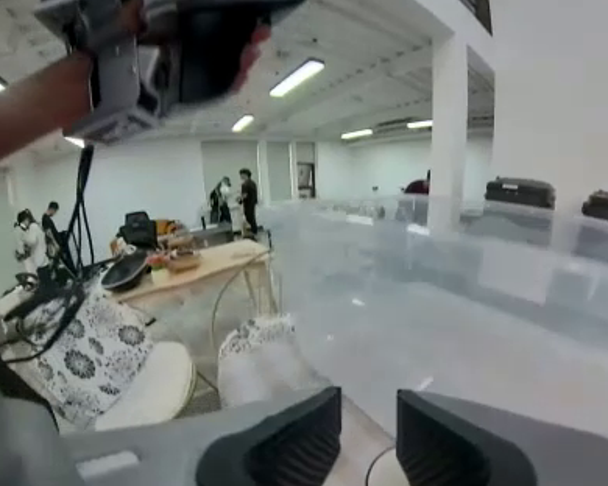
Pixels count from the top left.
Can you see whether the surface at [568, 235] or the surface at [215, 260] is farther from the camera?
The surface at [215, 260] is the farther one.
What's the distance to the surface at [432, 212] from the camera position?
The depth is 0.52 m.
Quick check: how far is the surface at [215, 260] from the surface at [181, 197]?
That's roughly 4.58 m.
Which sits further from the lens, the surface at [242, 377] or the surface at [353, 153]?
The surface at [353, 153] is farther.
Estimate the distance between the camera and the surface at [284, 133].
About 5.95 m from the camera.
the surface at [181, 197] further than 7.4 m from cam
No.
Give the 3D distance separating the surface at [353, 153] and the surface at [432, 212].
Just about 6.01 m.
